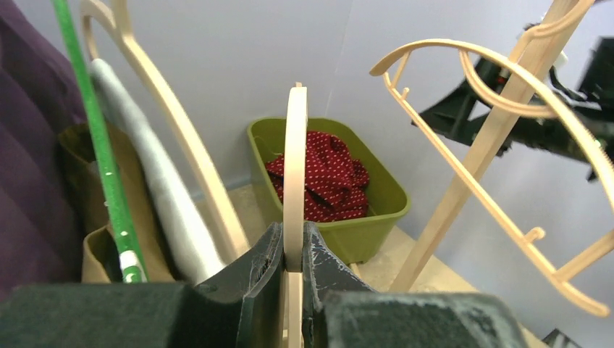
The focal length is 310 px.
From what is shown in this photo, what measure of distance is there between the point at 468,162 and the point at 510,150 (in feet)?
1.115

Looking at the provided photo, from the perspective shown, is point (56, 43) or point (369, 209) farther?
point (369, 209)

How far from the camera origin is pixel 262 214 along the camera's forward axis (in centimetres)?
72.1

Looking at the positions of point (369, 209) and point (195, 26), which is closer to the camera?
point (195, 26)

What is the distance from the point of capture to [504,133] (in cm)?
30.5

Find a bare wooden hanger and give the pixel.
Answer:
(295, 159)

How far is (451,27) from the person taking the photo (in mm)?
631

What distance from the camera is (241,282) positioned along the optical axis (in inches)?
3.06

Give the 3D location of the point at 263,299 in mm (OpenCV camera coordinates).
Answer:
(-10, 26, 67)

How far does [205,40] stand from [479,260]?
75.8 cm

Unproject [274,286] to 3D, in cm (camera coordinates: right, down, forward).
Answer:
(-1.0, 2.9, 8.4)

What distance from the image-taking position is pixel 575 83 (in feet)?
1.641

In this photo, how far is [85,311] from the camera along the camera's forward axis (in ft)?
0.105

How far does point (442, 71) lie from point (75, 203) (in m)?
0.679

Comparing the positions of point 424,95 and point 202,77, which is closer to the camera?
point 202,77

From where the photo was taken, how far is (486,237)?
0.694 meters

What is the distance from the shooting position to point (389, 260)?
706 millimetres

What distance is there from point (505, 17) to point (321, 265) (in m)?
0.665
